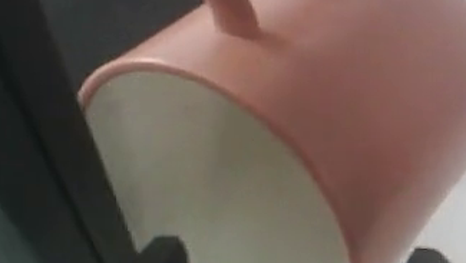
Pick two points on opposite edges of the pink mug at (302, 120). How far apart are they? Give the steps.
Actual span ≈ 8.0 cm
Edge pixels: (170, 27), (431, 211)
Span in pixels = √((431 − 170)² + (211 − 27)²) = 319 px
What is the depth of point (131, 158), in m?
0.178
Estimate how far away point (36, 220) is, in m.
0.112
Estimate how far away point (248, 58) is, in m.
0.153
